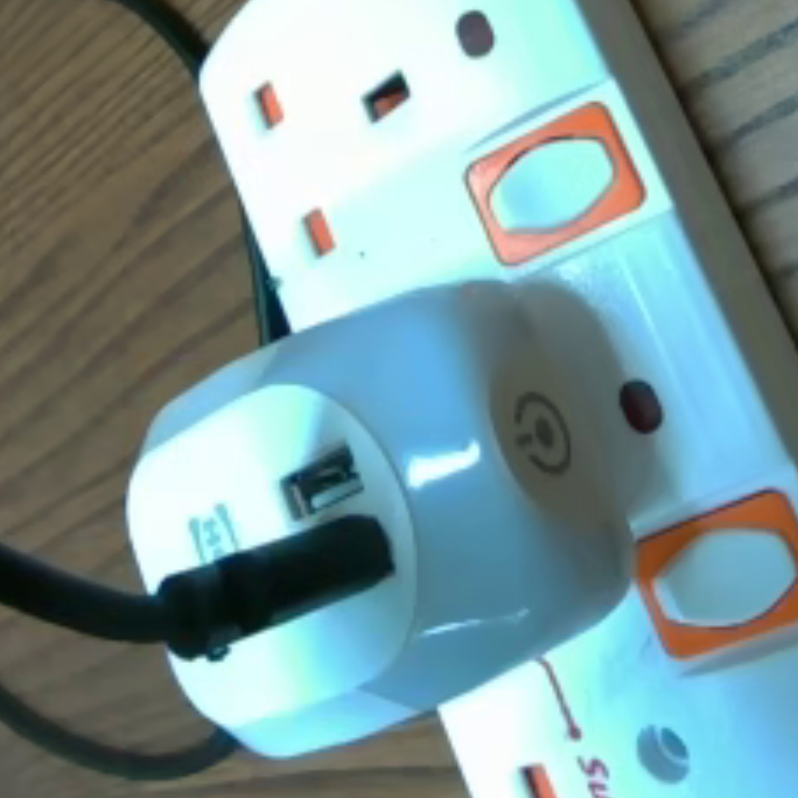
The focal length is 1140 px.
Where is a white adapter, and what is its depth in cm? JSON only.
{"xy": [393, 418], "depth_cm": 12.6}
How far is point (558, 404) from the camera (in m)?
0.13
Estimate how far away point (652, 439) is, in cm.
14.5
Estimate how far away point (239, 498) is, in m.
0.14
